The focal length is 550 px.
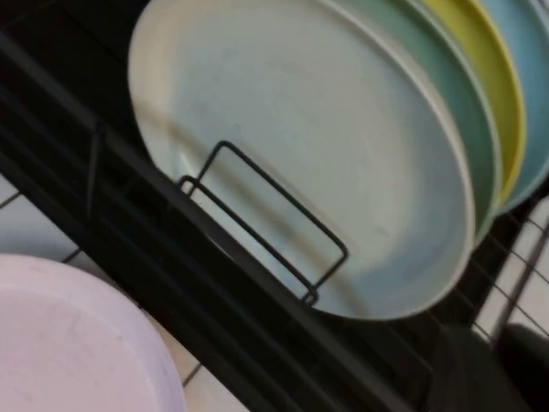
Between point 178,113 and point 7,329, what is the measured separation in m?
0.148

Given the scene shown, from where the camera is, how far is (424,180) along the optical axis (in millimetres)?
245

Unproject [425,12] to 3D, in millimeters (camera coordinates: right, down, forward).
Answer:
(60, -77, 225)

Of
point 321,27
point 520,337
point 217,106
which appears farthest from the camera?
point 217,106

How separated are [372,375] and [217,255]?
0.143 metres

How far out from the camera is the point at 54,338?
0.298m

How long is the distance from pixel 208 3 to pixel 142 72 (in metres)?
0.061

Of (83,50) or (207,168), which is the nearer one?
(207,168)

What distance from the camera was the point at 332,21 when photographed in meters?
0.227

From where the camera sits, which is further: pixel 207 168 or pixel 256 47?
pixel 207 168

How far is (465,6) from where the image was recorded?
0.235m

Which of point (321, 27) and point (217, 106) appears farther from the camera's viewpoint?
point (217, 106)

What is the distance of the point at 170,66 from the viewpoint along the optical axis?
29.5 centimetres

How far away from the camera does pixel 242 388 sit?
1.076 feet

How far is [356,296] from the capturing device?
11.88 inches

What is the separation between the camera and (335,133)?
0.852 feet

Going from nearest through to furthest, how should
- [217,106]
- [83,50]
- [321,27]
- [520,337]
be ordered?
[520,337], [321,27], [217,106], [83,50]

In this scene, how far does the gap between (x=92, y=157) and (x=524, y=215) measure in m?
0.371

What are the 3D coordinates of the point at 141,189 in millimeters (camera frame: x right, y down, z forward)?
(-84, -11, 348)

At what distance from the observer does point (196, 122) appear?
0.309 m

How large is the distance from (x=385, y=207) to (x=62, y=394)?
19.3 cm

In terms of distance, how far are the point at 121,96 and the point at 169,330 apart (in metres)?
0.165

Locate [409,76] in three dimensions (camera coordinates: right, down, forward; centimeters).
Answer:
(5.2, -5.0, 21.7)
